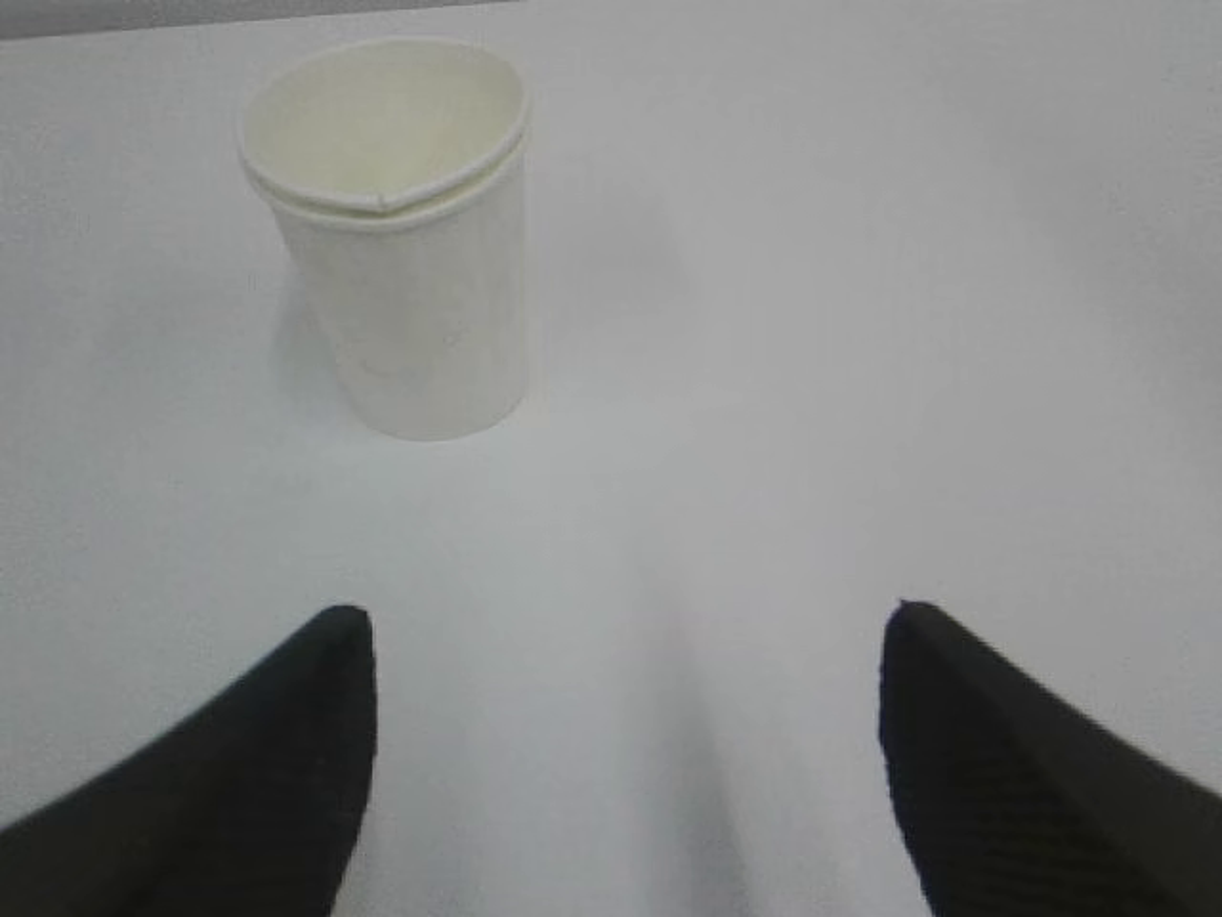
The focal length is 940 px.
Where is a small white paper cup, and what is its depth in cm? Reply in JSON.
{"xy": [398, 237], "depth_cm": 20.1}
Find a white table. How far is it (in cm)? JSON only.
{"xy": [860, 344], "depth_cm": 29.1}
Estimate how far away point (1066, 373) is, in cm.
28.1
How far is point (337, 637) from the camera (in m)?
0.108
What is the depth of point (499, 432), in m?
0.267
